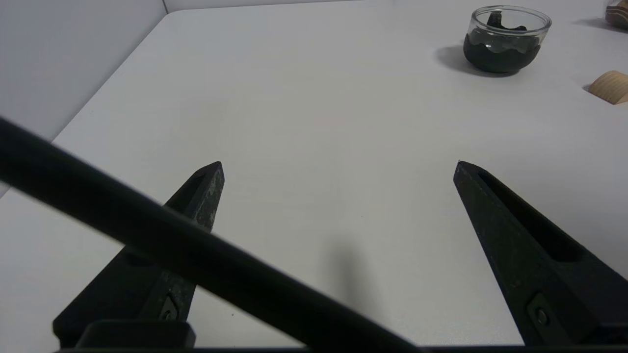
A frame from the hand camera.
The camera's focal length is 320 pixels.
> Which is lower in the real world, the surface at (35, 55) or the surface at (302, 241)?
The surface at (302, 241).
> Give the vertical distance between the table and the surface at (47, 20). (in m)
Around 0.076 meters.
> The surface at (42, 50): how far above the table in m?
Around 0.059 meters.
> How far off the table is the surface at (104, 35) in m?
Around 0.036 meters.
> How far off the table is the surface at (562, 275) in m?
Around 0.105 meters.
